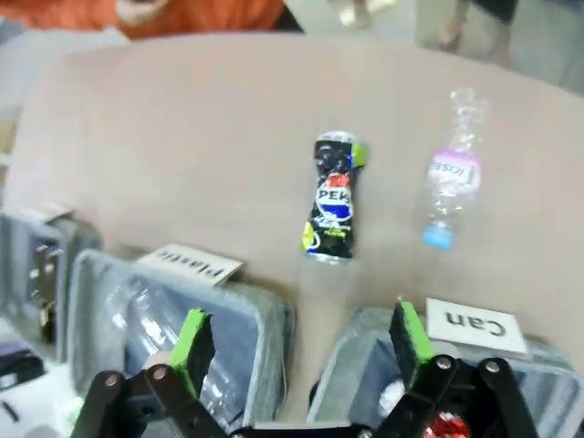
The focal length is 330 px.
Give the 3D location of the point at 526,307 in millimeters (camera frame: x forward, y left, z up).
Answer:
(302, -264, -92)

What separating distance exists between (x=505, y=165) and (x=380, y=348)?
0.247 metres

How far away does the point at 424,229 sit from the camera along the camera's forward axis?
0.340 m

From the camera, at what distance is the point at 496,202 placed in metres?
0.316

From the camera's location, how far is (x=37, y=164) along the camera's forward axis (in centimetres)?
54.4

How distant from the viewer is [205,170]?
41.8 cm

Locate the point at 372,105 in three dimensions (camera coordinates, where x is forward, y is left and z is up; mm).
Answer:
(359, -93, 139)

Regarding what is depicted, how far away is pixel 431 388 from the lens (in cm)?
8.6

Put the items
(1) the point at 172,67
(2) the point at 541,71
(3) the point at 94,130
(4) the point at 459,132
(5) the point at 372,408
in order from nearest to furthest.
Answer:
(4) the point at 459,132
(5) the point at 372,408
(1) the point at 172,67
(3) the point at 94,130
(2) the point at 541,71

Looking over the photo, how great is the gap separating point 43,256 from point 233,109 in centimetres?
43.2

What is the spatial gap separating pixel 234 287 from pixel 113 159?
0.302 metres

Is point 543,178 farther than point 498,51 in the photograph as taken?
No

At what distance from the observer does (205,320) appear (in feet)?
0.434

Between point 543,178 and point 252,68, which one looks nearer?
point 543,178

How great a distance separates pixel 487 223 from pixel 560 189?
0.107 metres

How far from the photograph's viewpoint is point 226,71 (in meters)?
0.415

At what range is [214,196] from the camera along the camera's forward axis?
41.3 cm

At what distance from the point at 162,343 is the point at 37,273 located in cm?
30.2

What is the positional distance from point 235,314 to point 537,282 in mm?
361

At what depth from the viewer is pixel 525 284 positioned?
30.3cm

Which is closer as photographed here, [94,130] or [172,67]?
[172,67]

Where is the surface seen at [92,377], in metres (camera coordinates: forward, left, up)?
(0.403, 0.304, -0.231)

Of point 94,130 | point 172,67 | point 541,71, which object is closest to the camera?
point 172,67
